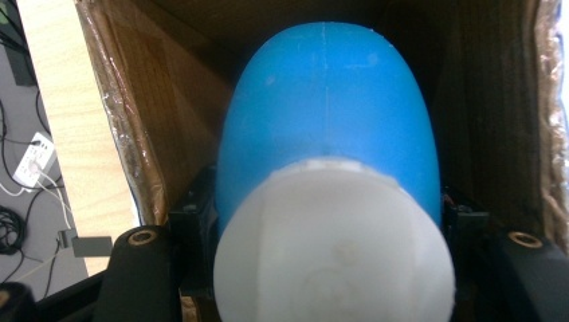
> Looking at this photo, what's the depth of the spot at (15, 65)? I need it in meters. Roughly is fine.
Roughly 0.97 meters from the viewpoint.
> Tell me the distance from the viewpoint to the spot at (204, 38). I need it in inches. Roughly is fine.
5 inches from the camera.
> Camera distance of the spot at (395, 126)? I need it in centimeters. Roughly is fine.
7 centimeters, roughly.
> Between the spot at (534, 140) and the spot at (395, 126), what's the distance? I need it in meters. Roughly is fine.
Approximately 0.03 meters.
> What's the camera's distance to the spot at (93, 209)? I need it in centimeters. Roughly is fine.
Its depth is about 29 centimeters.
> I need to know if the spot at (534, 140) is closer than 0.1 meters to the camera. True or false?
true
